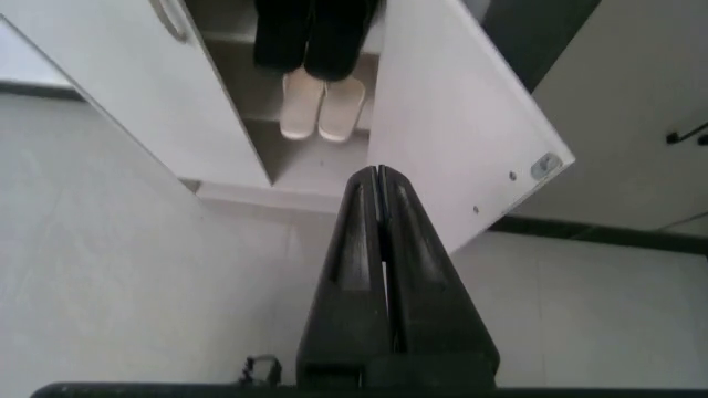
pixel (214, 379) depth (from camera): 29.2 in.
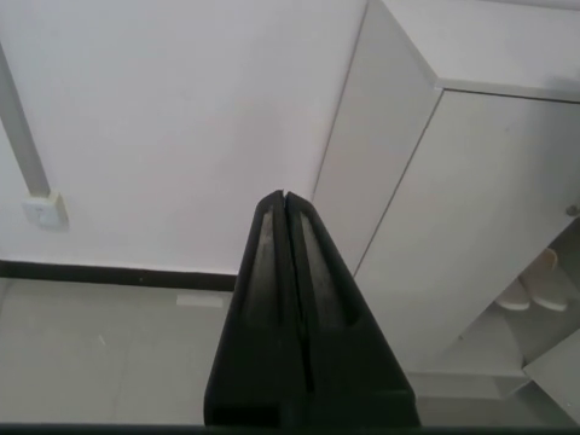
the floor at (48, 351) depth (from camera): 27.7 in.
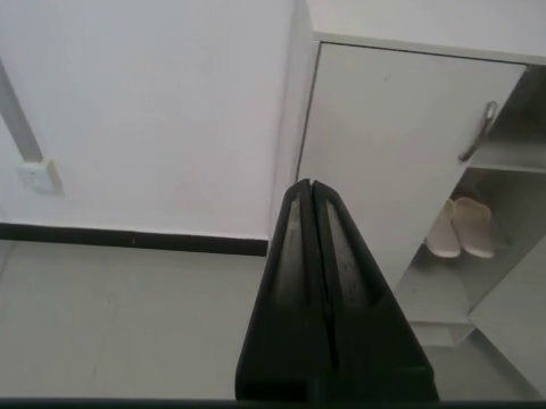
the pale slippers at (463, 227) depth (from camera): 25.1 in.
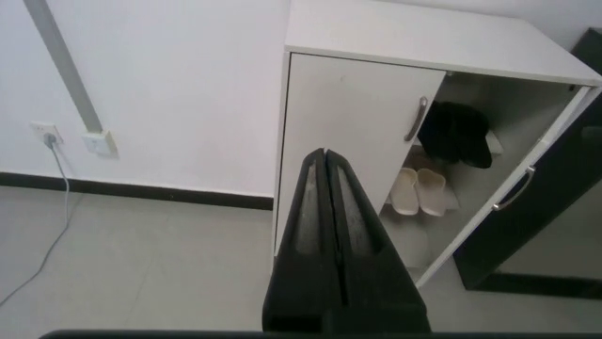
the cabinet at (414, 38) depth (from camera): 16.3 in.
